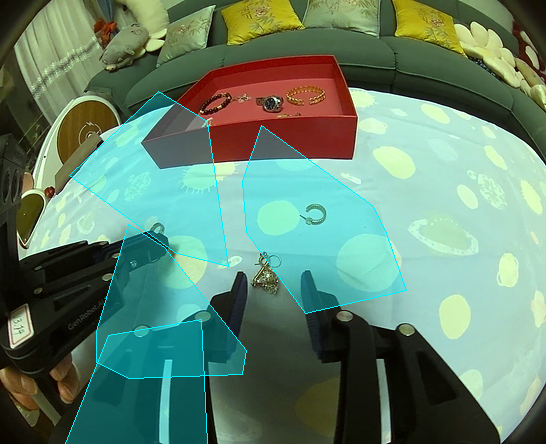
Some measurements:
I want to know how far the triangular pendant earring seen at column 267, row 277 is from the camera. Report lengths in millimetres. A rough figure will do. around 144 mm
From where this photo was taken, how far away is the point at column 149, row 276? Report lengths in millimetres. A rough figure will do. around 162 mm
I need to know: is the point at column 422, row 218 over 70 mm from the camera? yes
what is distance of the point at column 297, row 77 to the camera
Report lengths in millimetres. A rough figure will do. around 321 mm
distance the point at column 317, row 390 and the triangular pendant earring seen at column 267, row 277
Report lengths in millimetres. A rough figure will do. around 86 mm
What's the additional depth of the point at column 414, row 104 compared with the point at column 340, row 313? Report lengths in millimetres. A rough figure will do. around 159 mm
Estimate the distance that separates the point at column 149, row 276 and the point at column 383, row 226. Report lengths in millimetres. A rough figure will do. around 205 mm
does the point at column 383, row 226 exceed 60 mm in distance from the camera yes
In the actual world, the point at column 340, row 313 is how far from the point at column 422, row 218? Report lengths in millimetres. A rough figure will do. around 125 mm
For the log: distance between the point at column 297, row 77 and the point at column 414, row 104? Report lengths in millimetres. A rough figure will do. around 212 mm
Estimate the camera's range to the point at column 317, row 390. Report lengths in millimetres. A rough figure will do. around 97 mm
